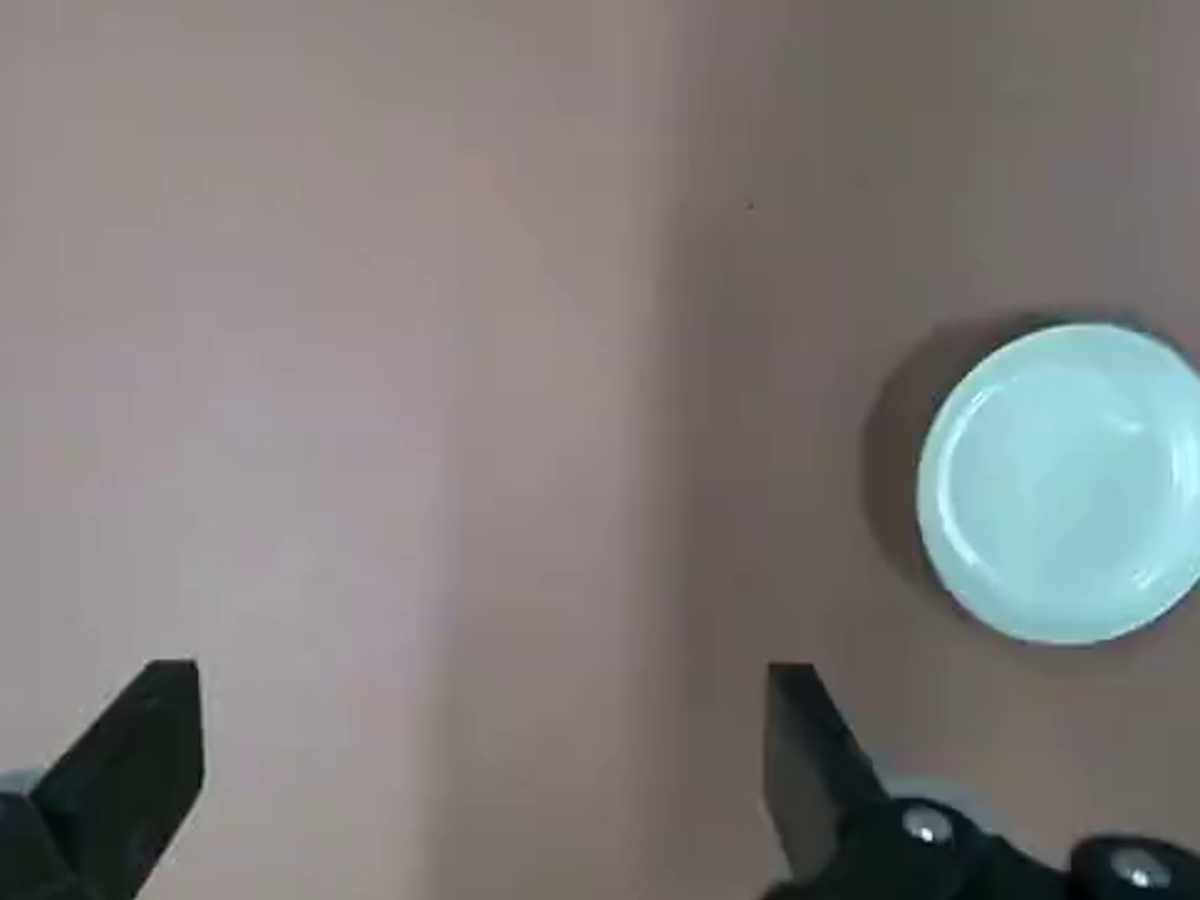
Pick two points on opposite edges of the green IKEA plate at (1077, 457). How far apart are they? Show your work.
Physical span ≈ 20.0 cm
Edge pixels: (1077, 326), (1077, 643)
Span in the image = 643 − 326 = 317 px
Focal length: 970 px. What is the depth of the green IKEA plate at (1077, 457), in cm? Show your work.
Distance from the camera = focal length × physical span ÷ span in the image = 970 × 20.0 ÷ 317 = 61.2 cm
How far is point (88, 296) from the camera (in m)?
0.588
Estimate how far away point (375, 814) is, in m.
0.618
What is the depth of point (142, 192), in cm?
58.4
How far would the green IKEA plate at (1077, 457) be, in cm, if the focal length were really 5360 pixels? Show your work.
Distance from the camera = focal length × physical span ÷ span in the image = 5360 × 20.0 ÷ 317 = 338.2 cm
